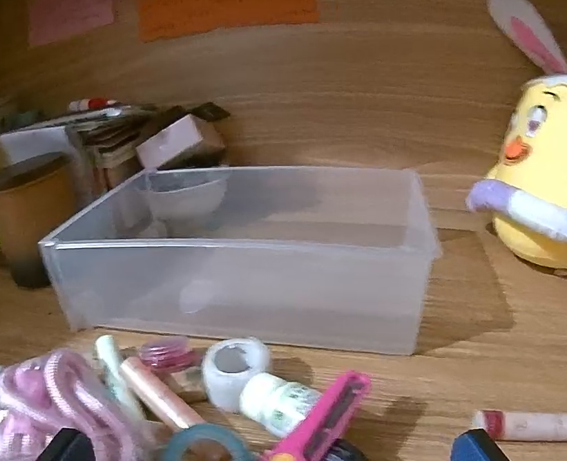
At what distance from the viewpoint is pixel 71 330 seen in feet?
0.97

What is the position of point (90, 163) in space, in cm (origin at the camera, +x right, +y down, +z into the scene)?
(-20.0, -7.7, 41.4)

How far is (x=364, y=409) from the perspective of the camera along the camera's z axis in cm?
21.3

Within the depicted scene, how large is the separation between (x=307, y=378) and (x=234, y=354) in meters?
0.05

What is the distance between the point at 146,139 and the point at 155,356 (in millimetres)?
295

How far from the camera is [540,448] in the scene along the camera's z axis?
17.2 centimetres

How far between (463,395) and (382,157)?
306 mm

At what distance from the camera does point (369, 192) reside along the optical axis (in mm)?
370

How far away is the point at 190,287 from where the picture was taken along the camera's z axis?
26.0cm

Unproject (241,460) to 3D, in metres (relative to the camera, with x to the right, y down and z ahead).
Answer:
(-0.018, 0.097, 0.162)

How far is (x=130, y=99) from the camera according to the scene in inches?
19.60

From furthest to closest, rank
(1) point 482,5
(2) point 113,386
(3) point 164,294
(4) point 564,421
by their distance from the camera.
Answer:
(1) point 482,5 → (3) point 164,294 → (2) point 113,386 → (4) point 564,421

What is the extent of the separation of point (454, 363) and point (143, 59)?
1.523 feet

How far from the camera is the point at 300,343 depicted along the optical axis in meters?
0.26

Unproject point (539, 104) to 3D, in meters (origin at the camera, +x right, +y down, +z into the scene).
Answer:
(0.214, -0.117, 0.306)

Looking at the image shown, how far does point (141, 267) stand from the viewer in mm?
260

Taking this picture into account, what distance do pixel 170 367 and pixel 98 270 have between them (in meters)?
0.09

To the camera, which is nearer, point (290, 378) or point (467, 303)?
point (290, 378)

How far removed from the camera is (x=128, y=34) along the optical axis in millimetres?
464

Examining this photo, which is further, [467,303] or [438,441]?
[467,303]

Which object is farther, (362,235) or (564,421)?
(362,235)

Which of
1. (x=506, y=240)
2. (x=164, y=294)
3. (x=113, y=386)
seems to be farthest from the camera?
(x=506, y=240)

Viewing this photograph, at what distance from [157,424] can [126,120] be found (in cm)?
33.7
